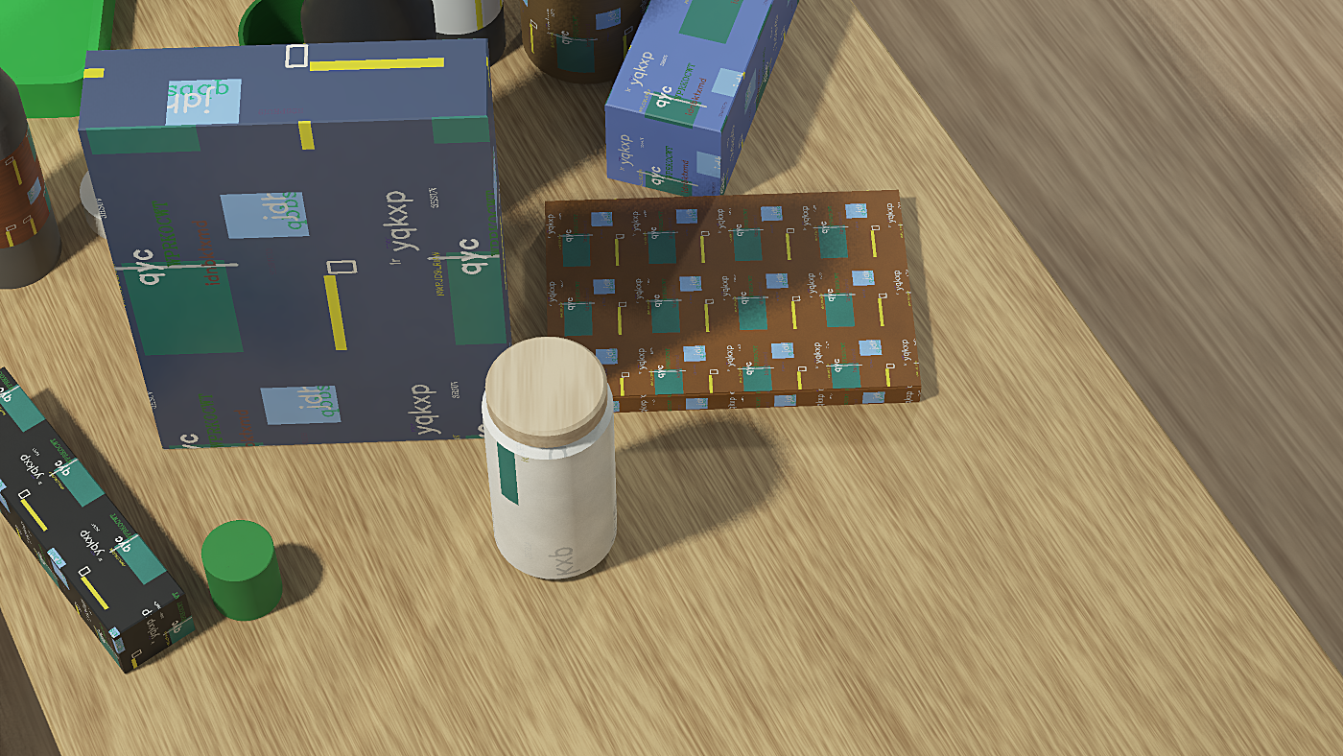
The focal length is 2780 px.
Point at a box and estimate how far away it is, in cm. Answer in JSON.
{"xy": [303, 236], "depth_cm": 147.9}
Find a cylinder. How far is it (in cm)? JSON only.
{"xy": [242, 570], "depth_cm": 153.7}
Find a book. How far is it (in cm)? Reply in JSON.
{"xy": [737, 298], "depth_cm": 168.1}
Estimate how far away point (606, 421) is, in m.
1.491
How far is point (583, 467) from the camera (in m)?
1.496
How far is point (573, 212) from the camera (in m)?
1.720
